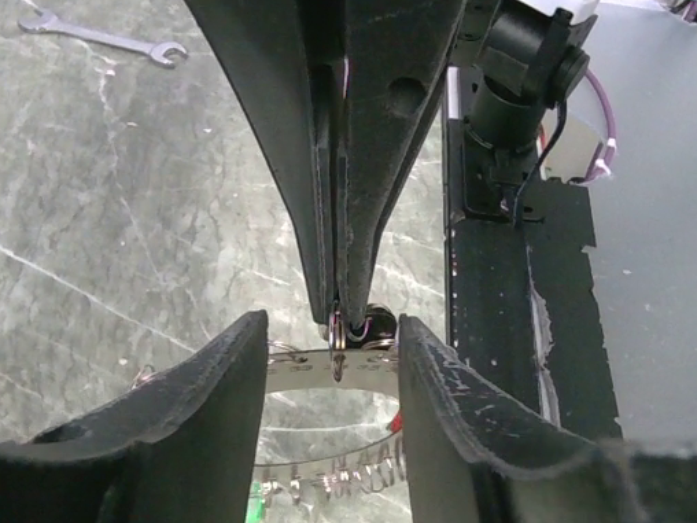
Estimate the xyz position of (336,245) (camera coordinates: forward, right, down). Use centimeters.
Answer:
(15.1, -0.3, -0.4)

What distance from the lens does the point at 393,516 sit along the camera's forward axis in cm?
36.6

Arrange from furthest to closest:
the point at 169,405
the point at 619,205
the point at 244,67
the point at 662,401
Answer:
1. the point at 619,205
2. the point at 662,401
3. the point at 244,67
4. the point at 169,405

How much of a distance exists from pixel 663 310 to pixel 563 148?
0.176m

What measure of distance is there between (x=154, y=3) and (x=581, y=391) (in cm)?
56.2

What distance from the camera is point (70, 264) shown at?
44.3cm

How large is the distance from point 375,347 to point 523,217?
35.3 centimetres

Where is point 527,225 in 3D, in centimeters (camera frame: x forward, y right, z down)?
(49.4, 15.0, -3.0)

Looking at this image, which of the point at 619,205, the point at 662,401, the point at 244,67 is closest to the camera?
the point at 244,67

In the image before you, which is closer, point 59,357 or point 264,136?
point 264,136

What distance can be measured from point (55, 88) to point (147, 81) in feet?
0.268

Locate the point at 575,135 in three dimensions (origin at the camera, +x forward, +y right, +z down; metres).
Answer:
(0.563, 0.218, -0.121)

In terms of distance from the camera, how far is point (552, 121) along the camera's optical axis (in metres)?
0.563

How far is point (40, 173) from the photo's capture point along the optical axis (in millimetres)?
487

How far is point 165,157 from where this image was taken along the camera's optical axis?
509 mm

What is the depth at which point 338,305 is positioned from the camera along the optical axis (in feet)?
0.545

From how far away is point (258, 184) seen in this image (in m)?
0.501

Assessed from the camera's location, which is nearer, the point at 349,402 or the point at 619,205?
the point at 349,402

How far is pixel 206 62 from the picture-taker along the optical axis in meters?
0.580

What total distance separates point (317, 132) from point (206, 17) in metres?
0.033

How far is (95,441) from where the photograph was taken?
0.238 ft

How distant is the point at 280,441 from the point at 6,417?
0.175 meters

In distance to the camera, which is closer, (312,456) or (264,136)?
(264,136)
